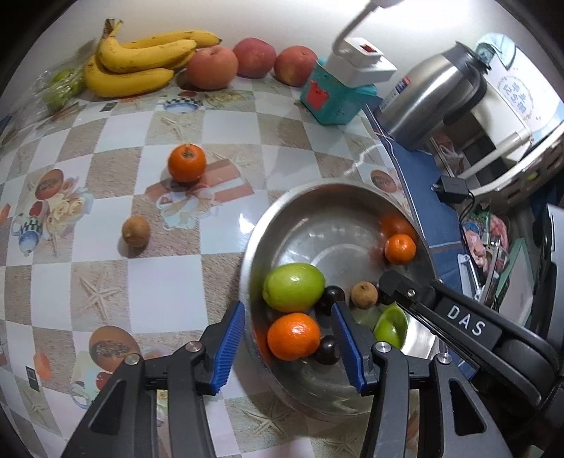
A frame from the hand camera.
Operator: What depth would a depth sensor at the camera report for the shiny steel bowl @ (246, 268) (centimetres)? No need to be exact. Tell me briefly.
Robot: Close to 15 centimetres.
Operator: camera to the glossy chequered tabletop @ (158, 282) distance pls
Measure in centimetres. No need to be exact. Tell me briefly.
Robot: 15 centimetres from the camera.
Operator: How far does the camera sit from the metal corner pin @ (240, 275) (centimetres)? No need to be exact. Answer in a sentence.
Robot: I'd need a view that shows the metal corner pin, and this one doesn't.
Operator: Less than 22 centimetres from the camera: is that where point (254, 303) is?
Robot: yes
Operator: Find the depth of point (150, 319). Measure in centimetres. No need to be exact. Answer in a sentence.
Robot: It's about 14 centimetres away.
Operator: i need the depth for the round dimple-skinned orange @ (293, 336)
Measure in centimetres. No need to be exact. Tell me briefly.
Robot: 14 centimetres.
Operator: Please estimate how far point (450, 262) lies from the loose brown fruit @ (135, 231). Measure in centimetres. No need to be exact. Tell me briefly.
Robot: Around 43 centimetres.
